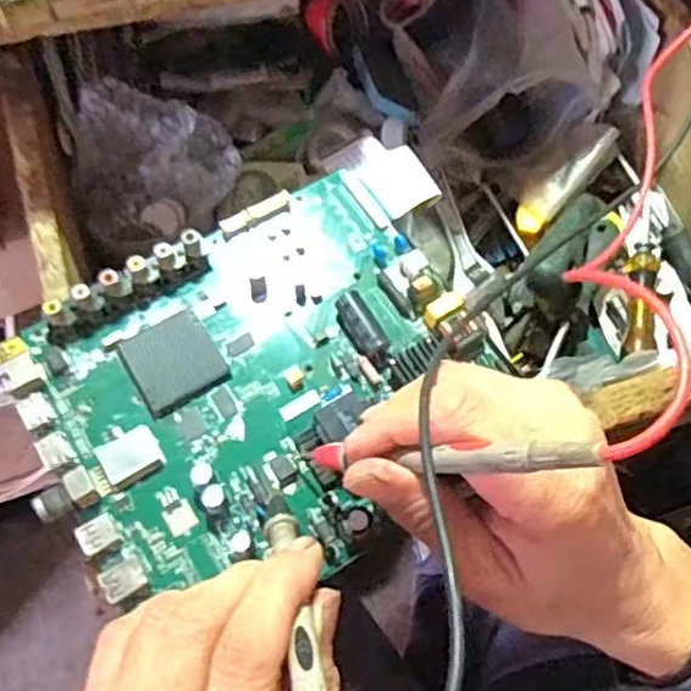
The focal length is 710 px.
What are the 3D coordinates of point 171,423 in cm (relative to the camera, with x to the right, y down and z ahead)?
(-7.8, 3.5, 31.7)

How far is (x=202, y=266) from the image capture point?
34.9cm

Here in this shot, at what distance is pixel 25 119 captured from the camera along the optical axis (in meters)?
0.379

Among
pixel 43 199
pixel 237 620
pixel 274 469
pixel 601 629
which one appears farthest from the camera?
pixel 43 199

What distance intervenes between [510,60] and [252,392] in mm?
284

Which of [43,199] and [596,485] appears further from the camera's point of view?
[43,199]

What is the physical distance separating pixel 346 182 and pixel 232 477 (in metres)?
0.165

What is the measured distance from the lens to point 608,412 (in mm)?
331

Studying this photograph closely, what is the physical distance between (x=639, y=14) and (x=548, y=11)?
0.054 metres

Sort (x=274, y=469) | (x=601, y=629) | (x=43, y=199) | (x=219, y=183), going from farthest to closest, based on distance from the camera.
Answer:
(x=219, y=183) → (x=43, y=199) → (x=274, y=469) → (x=601, y=629)

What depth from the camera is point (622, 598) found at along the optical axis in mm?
268

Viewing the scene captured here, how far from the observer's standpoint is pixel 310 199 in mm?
369

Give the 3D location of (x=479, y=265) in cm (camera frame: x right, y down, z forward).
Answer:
(8.6, -5.2, 45.5)

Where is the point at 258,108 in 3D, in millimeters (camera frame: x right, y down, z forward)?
(-55, -148, 436)

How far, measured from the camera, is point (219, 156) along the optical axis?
40.3 centimetres

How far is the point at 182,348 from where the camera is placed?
1.085ft

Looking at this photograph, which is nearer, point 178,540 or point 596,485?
point 596,485

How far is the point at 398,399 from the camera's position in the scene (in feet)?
0.841

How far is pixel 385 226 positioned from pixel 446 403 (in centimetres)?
15.3

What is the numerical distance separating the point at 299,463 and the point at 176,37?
30.1 centimetres

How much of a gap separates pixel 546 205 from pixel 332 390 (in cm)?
21.6

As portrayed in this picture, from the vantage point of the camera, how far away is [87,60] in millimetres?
430

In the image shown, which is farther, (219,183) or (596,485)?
(219,183)
